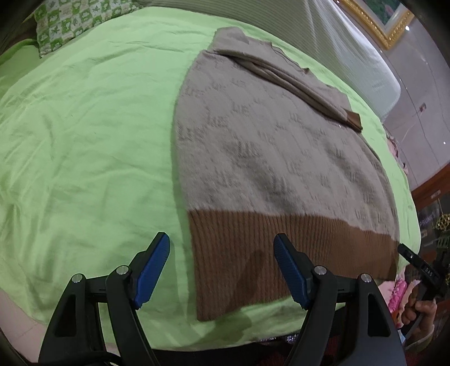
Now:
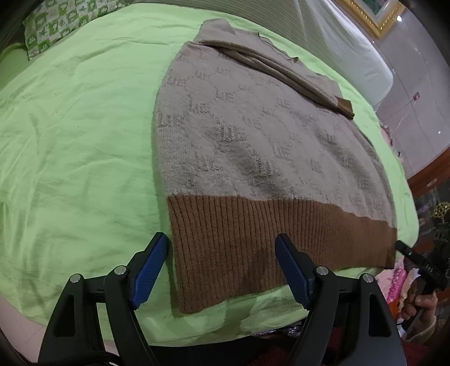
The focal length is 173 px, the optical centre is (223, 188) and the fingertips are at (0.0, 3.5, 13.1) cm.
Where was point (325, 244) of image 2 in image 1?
[331, 257]
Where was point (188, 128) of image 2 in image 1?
[207, 142]
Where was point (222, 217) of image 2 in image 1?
[239, 232]
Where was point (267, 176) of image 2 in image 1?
[281, 192]
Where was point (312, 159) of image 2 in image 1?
[322, 174]
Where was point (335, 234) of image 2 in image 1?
[341, 248]
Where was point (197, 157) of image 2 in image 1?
[217, 172]
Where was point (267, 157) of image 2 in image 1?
[281, 173]
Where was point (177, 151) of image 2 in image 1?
[198, 166]
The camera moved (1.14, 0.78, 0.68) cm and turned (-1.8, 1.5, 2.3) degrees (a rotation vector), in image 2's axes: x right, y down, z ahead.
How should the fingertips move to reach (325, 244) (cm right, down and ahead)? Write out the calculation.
Match in image 1: (331, 257)
Lens distortion: too large to triangulate
Depth by eye ≈ 15.4 cm
Right of the camera ≈ 10.9 cm
Down from the camera ≈ 6.0 cm
Offset = (right, down, depth) − fingertips = (10.9, 6.0, 15.4) − (0.0, 3.5, 13.1) = (10.9, 2.5, 2.3) cm
Between the fingers? no
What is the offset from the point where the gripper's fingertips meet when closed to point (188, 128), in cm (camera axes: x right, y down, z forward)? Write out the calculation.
Match in image 1: (207, 142)
Lens distortion: too large to triangulate
Depth by eye ≈ 15.5 cm
Right of the camera ≈ -3.3 cm
Down from the camera ≈ -5.6 cm
Offset = (right, down, depth) − fingertips = (-3.3, -5.6, 15.5) − (0.0, 3.5, 13.1) = (-3.3, -9.1, 2.4) cm
Between the fingers? no
